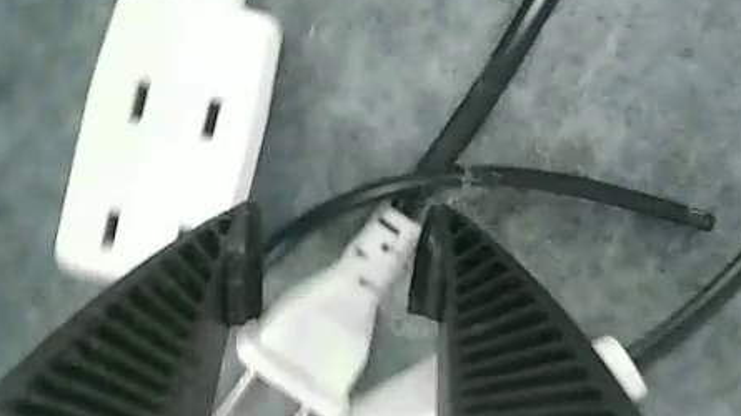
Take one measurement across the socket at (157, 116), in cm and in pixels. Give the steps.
True size ≈ 3.0 cm
Edge pixels: (87, 100), (262, 142)
Size in the image = √((262 - 87)² + (142 - 100)²) = 180 px
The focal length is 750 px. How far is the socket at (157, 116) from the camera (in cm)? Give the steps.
Depth = focal length · true size / size in the image = 750 · 3.0 / 180 = 12.5 cm
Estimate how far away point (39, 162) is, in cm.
14.4
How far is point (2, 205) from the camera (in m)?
0.145
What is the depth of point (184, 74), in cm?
12.4
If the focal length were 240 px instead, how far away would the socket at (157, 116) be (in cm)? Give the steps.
Depth = focal length · true size / size in the image = 240 · 3.0 / 180 = 4.0 cm
